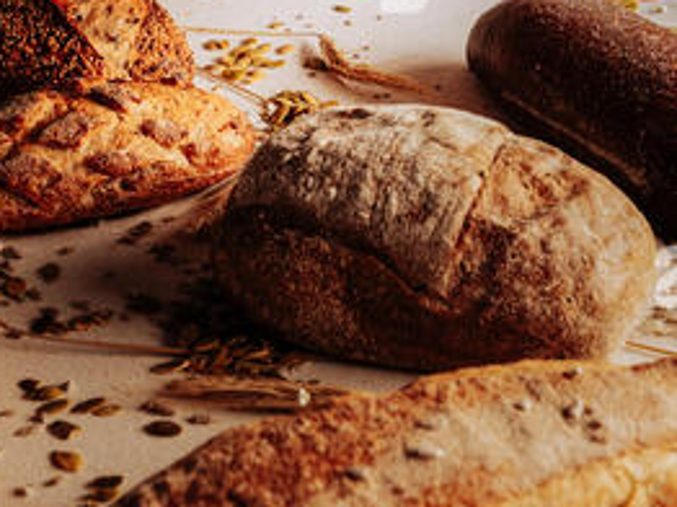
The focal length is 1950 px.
Looking at this photo, what's the depth of pixel (549, 391)? A rough figure will do. Spell it out. ninety-three centimetres
For this image, determine the depth of the crusty bread roll near (432, 241). A rough figure will do. Spell it out. one hundred four centimetres
Depth estimate for pixel (166, 363), please. A rough figure will do. Spell it out. one hundred five centimetres
Next, the distance between the crusty bread roll near (432, 241) and pixel (166, 363). A rough figure will do. Spell it out. sixteen centimetres
